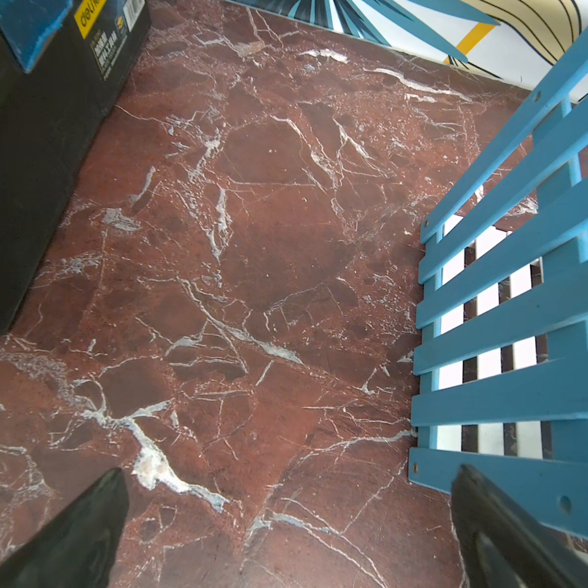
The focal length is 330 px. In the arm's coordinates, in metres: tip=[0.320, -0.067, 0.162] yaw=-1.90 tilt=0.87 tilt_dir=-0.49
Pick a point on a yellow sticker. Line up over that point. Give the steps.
Yellow sticker: pixel (86, 19)
Where the gripper would land: (250, 451)
Gap right in the picture: about -0.138 m
Gap up in the picture: about 0.279 m
Picture right, in the arm's axes = (cos(yaw), sin(yaw)) = (cos(-1.90), sin(-1.90)) = (-0.323, -0.946)
Picture up, in the arm's axes = (-sin(yaw), cos(yaw)) = (0.946, -0.323)
Move = gap right * picture right + gap up * picture up = -0.138 * (-0.323, -0.946) + 0.279 * (0.946, -0.323) = (0.309, 0.040) m
New position = tip + move = (0.320, -0.067) + (0.309, 0.040) = (0.629, -0.027) m
Distance to move = sqrt(0.309^2 + 0.040^2) = 0.312 m
Lined up before moving (within 0.02 m)? 0.312 >= 0.02, so no
